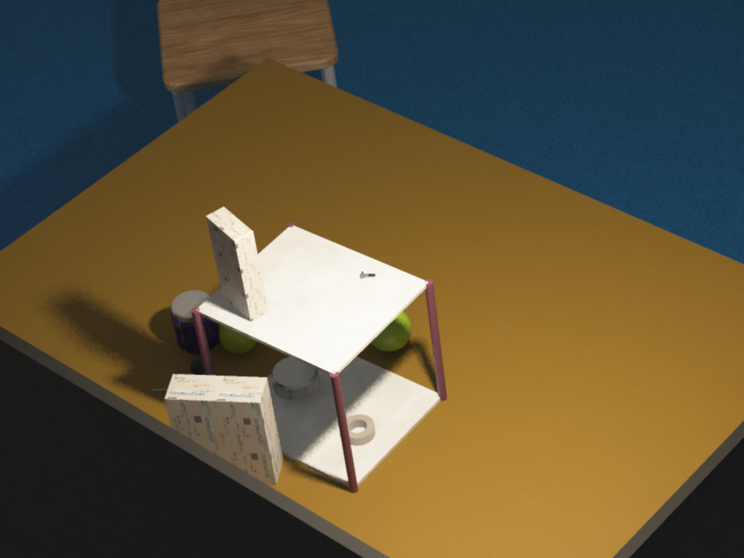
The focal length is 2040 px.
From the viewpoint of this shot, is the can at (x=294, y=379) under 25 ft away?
yes
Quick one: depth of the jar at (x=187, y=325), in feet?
12.1 ft
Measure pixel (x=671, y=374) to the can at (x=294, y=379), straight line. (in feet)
2.2 ft
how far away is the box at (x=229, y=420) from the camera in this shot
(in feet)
11.1 ft
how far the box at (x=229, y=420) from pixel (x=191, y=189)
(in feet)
2.8 ft
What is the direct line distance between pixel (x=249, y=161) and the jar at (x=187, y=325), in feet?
1.9 ft
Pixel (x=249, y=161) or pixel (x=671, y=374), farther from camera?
pixel (x=249, y=161)
